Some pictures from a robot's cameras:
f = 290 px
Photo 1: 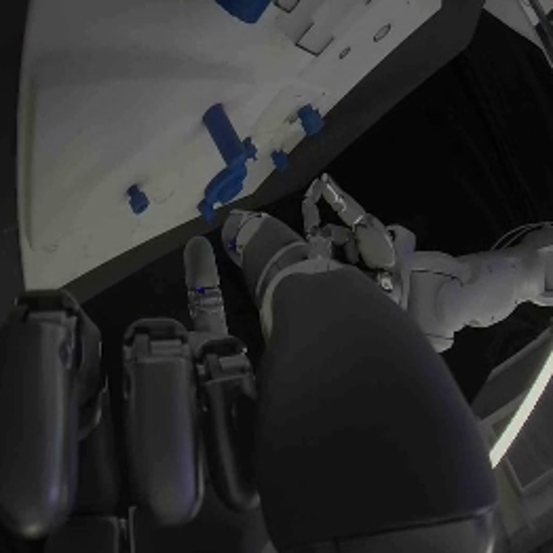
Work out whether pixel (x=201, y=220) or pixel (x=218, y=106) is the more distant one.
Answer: That would be pixel (x=201, y=220).
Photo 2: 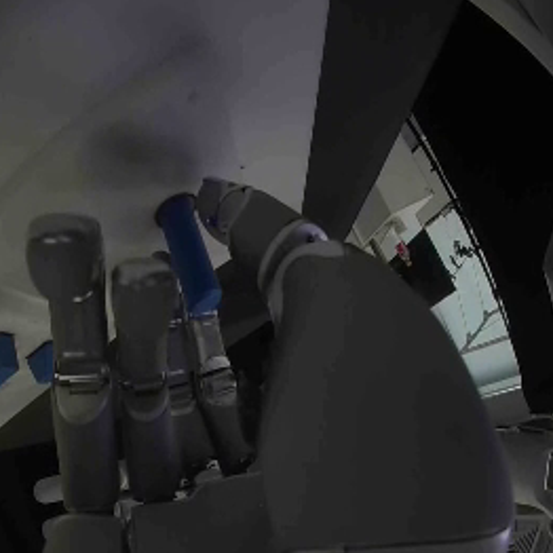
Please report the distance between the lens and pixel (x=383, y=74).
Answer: Maybe 14.6 cm.
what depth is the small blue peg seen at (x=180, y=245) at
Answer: That's 12.0 cm.
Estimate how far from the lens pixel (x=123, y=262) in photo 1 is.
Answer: Approximately 31.9 cm.
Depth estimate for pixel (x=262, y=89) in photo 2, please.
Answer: The depth is 10.9 cm.
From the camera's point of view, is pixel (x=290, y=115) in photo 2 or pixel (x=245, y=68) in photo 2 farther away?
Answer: Pixel (x=290, y=115) in photo 2 is deeper.
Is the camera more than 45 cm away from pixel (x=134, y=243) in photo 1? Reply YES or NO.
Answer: NO
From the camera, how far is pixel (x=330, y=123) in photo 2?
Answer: 16.1 cm.
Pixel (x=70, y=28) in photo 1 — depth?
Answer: The depth is 7.6 cm.
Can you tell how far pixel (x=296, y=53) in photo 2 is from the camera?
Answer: Estimated at 10.3 cm.
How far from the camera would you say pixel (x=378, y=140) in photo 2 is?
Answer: Somewhere near 21.7 cm.
